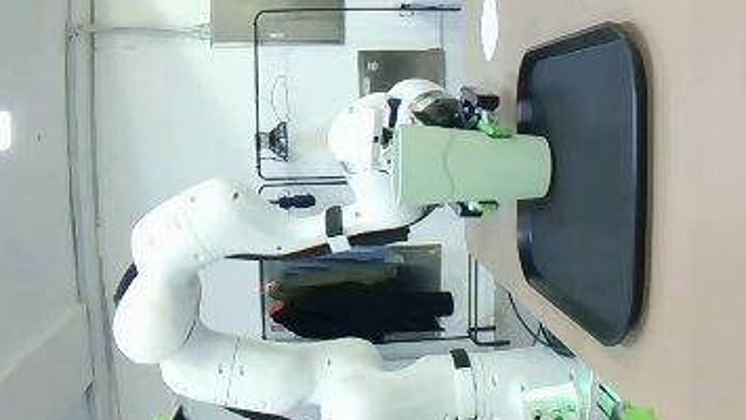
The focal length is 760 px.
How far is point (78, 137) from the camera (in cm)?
403.5
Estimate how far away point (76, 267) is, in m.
4.061
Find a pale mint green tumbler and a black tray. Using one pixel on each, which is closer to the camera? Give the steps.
Pale mint green tumbler: at (440, 164), depth ≈ 76.2 cm
Black tray: at (581, 85), depth ≈ 67.2 cm
Comparison: 67.2 < 76.2
Closer: black tray
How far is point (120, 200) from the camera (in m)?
4.330
